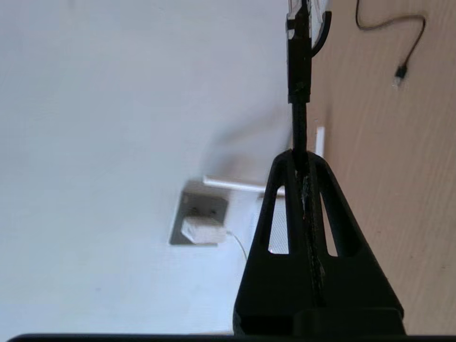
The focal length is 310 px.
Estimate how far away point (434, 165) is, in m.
0.399
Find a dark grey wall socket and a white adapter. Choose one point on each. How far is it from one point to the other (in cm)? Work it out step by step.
Dark grey wall socket: at (194, 205), depth ≈ 50.2 cm
White adapter: at (201, 231), depth ≈ 48.9 cm
Difference across the image ≈ 4.1 cm
Depth difference = 50.2 - 48.9 = 1.3 cm
Total distance = √(difference across the image² + depth difference²) = √(4.1² + 1.3²) = 4.3 cm
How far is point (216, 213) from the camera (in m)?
0.532
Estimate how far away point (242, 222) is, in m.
0.576
